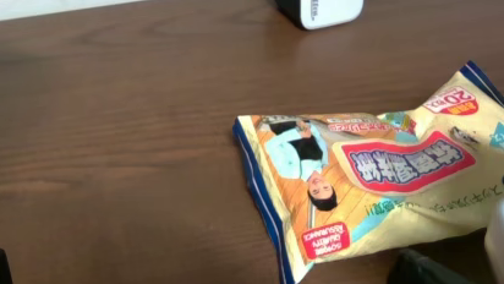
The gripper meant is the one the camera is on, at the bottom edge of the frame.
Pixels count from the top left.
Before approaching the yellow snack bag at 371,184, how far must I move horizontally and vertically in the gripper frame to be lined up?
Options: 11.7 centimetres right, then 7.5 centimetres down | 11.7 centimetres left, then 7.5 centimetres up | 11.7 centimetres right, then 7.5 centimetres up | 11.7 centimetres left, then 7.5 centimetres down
11.7 centimetres right, then 7.5 centimetres down
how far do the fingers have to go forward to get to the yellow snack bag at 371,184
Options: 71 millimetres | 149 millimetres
149 millimetres
